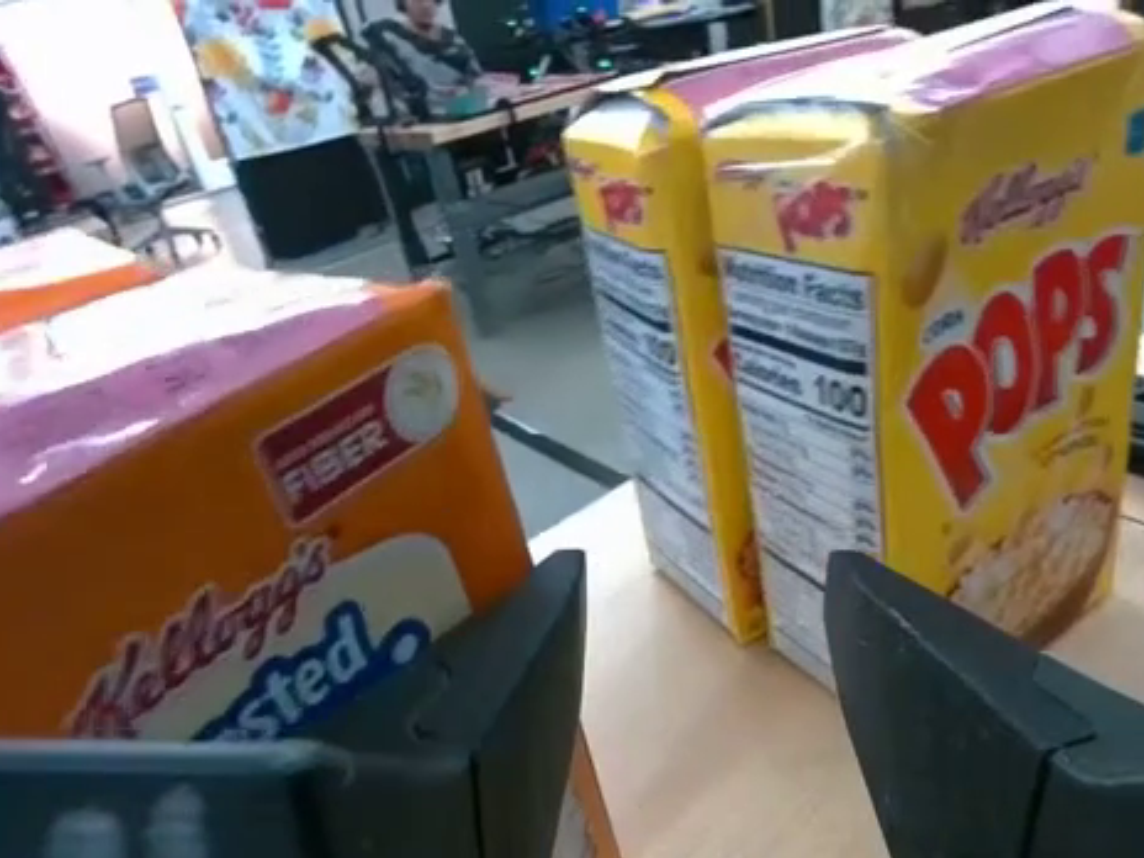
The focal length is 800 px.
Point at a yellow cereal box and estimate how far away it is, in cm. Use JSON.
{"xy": [938, 168], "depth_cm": 11.5}
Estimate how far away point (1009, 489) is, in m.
0.150
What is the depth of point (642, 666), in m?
0.196
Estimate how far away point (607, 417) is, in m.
2.598
